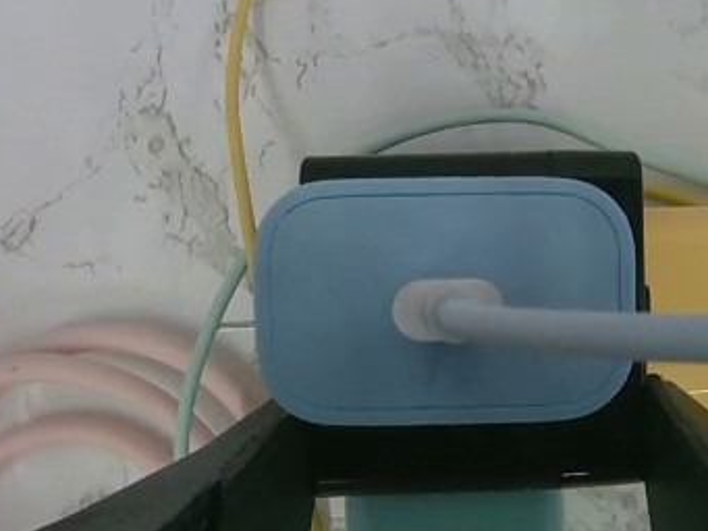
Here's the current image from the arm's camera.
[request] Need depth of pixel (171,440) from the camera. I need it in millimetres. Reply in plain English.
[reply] The camera sees pixel (171,440) at a depth of 210 millimetres.
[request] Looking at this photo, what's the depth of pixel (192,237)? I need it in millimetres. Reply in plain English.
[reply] The camera is separated from pixel (192,237) by 212 millimetres.
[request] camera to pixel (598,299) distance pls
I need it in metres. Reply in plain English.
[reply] The estimated depth of pixel (598,299) from the camera is 0.111 metres.
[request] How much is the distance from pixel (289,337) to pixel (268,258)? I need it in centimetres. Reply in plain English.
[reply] As the crow flies, pixel (289,337) to pixel (268,258) is 1.1 centimetres.
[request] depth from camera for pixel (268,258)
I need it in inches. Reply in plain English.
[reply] Along the camera's viewing axis, pixel (268,258) is 4.6 inches out.
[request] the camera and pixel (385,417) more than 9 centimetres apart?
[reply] Yes
